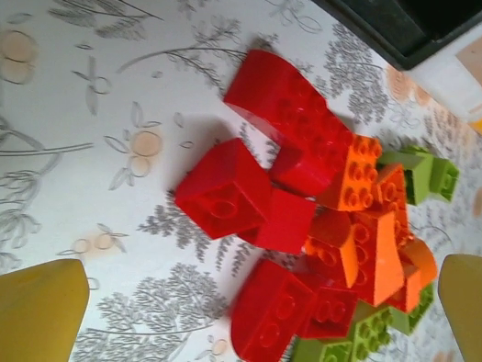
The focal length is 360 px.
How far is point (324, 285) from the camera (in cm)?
21.2
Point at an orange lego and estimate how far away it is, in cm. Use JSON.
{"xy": [348, 192], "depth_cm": 21.8}
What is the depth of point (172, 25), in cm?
15.3
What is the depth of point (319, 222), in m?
0.226
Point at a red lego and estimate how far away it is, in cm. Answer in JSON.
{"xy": [226, 192], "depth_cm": 16.0}
